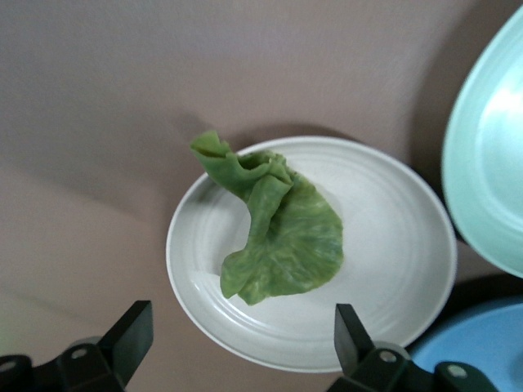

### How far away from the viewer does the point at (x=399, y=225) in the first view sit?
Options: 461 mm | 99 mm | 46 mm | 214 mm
214 mm

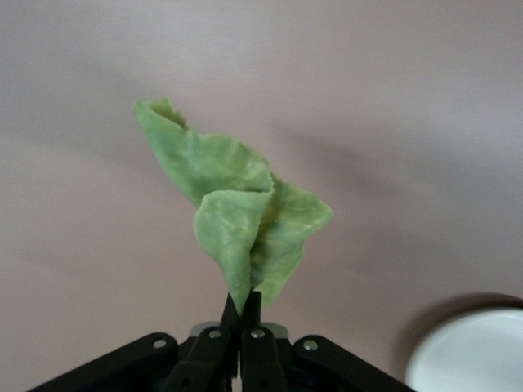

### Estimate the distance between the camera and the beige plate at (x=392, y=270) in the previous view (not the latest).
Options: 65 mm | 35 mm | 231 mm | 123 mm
231 mm

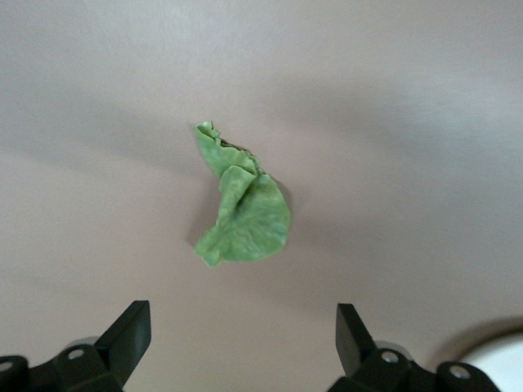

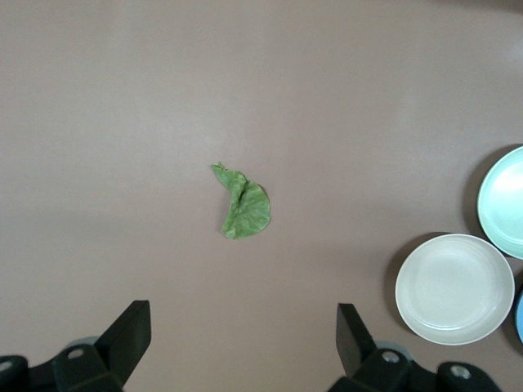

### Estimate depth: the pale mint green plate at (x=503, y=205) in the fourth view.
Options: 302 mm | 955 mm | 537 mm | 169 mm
537 mm

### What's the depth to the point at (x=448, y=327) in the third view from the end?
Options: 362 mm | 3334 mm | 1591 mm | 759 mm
362 mm

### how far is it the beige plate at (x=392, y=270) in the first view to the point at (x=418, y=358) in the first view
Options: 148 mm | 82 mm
82 mm

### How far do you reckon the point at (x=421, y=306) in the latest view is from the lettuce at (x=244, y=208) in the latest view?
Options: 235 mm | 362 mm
362 mm

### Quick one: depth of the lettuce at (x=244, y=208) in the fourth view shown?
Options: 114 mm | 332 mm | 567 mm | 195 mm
567 mm

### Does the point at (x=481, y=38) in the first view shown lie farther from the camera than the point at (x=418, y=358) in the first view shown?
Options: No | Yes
No

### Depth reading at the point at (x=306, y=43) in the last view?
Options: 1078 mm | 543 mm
543 mm

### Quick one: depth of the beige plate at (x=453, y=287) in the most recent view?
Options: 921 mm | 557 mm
557 mm

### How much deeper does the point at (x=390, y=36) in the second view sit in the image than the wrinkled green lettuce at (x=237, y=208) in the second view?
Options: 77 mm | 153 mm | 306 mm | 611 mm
153 mm

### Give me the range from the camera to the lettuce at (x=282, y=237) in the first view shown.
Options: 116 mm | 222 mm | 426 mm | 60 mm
222 mm

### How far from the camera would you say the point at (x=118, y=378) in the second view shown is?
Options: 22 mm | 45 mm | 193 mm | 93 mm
93 mm

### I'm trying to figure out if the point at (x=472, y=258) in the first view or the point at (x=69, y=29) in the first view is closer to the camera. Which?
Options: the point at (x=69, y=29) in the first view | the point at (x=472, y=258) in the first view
the point at (x=69, y=29) in the first view

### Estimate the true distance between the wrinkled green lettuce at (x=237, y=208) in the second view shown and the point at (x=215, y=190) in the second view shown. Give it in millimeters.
14 mm

